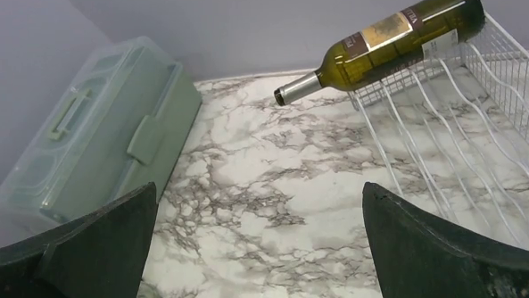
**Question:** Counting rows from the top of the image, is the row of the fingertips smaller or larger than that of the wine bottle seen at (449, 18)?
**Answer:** Larger

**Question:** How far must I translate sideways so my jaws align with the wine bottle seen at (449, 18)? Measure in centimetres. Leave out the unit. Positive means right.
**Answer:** +23.0

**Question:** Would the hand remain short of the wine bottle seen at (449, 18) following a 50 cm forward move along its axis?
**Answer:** No

